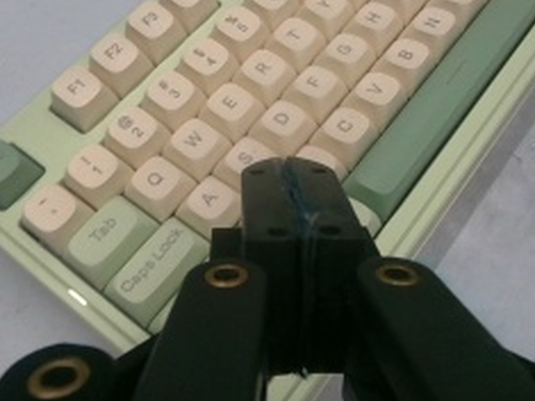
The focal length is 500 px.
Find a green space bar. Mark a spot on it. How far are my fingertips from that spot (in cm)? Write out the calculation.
Where the fingertips would meet: at (279, 211), depth ≈ 10.8 cm
Green space bar: at (445, 85), depth ≈ 16.8 cm
Forward = object depth - fingertip depth = 16.8 - 10.8 = 6.0 cm
Right of the fingertips ≈ 5.9 cm
Down from the fingertips ≈ -4.6 cm
Straight-line distance = √(forward² + right² + down²) = √(6.0² + 5.9² + (-4.6)²) = 9.6 cm
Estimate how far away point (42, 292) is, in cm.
18.1
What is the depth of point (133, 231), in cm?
15.3
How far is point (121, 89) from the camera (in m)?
0.178
